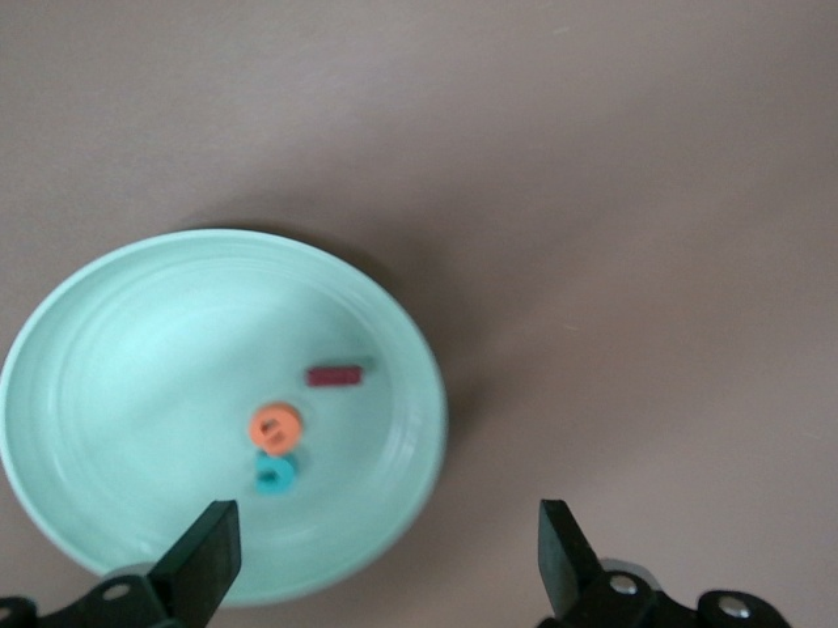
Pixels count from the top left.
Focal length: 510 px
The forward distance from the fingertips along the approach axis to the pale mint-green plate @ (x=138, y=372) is 7.0 cm.
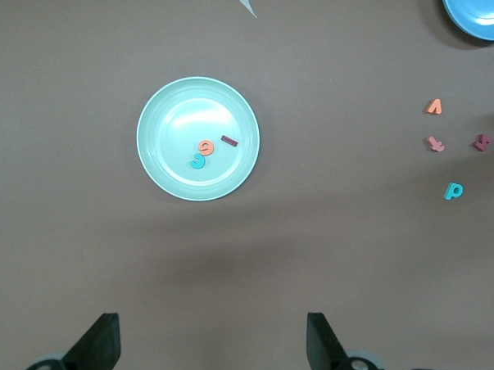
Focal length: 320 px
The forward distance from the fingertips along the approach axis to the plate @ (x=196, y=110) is 37.1 cm.
